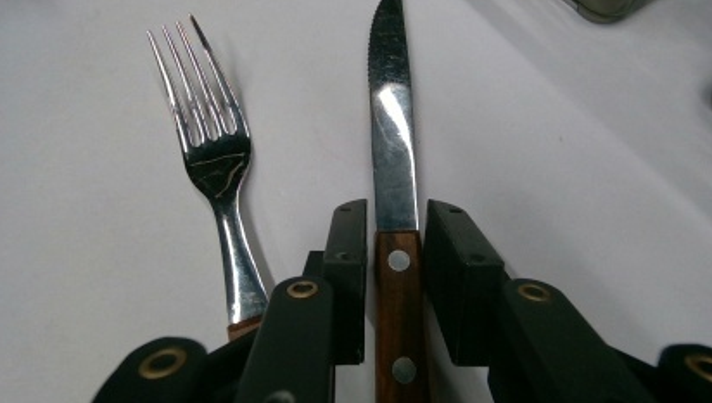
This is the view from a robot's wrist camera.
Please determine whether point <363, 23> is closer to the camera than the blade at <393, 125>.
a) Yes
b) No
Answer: b
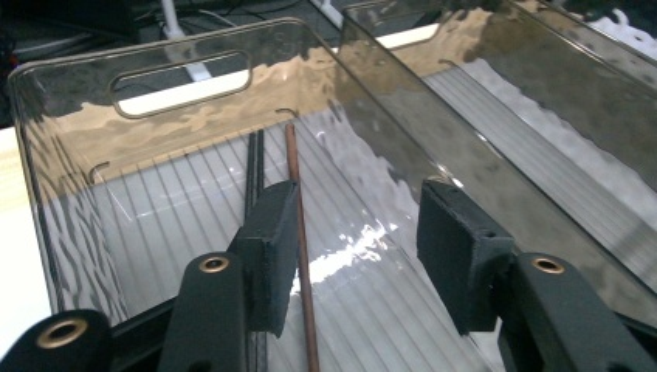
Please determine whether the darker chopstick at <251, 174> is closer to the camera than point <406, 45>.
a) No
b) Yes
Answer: b
